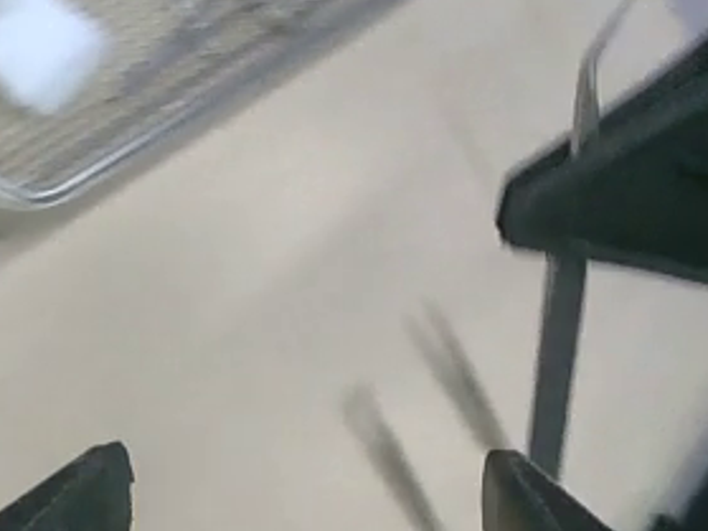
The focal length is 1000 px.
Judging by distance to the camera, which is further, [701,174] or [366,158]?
[366,158]

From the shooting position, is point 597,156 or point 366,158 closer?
point 597,156

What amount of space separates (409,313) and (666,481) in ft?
0.738

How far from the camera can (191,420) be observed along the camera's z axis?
1.365 feet

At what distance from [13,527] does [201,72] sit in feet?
1.227

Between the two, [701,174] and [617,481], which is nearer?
[701,174]

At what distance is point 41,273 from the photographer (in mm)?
391

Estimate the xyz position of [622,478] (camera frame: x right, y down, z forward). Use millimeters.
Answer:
(160, 127, 585)

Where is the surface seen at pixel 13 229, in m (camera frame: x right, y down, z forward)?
(-0.132, -0.013, 0.388)

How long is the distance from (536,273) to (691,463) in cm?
17.6

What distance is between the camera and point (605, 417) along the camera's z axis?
1.925 feet

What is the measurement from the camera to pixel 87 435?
0.385 metres

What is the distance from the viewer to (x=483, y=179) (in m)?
0.566

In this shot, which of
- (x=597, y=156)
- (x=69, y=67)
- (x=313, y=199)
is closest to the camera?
(x=597, y=156)

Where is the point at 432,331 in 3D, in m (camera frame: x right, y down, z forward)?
(0.041, 0.035, 0.515)

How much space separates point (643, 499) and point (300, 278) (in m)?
0.271

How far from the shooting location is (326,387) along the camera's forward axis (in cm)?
46.4

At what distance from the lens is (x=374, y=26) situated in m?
0.540

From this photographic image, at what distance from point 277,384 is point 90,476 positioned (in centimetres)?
31.9

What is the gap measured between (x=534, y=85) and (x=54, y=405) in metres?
0.363

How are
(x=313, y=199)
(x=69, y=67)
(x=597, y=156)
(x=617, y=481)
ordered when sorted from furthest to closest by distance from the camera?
(x=617, y=481) > (x=313, y=199) > (x=69, y=67) > (x=597, y=156)

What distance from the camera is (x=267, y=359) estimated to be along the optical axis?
0.447m

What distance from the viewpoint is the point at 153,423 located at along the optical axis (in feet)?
1.328
